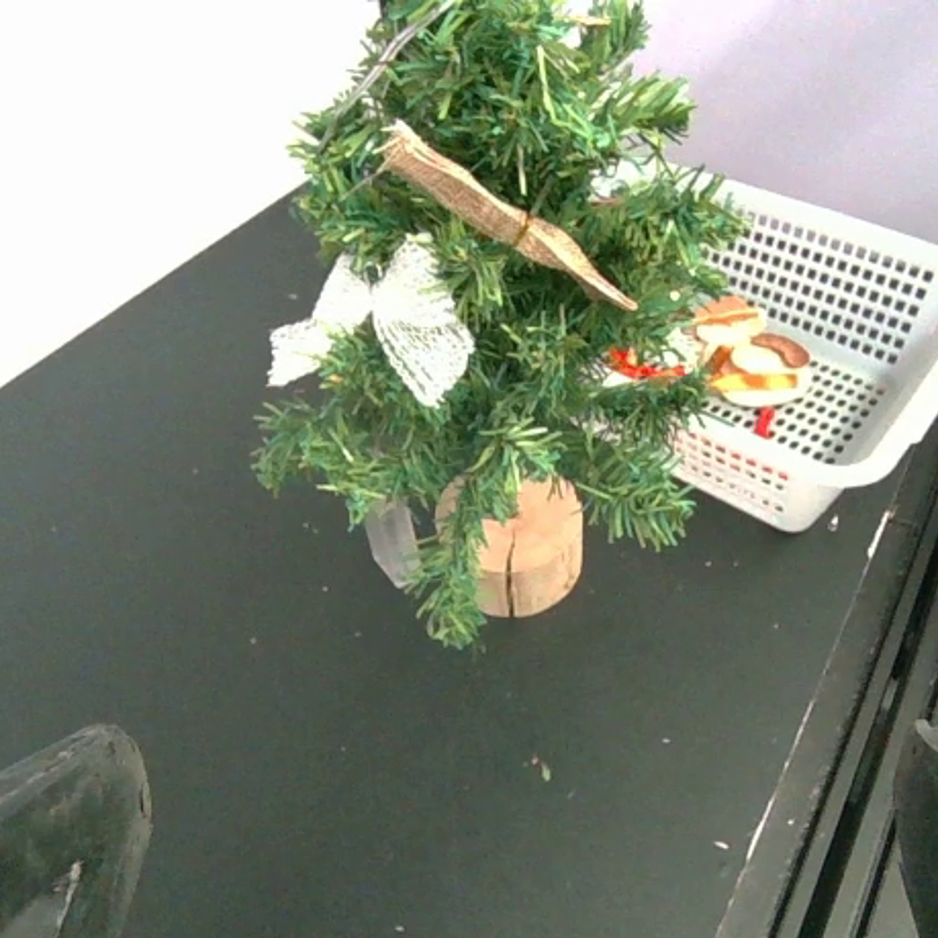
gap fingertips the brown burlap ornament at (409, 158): 21.7 cm
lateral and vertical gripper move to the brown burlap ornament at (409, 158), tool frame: left: 3.9 cm, then up: 5.8 cm
